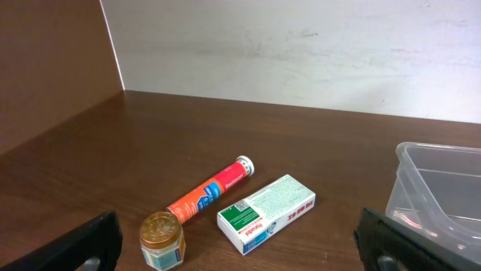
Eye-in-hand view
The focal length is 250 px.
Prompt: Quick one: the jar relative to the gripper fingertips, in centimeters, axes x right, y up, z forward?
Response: (-7.3, -6.6, 13.3)

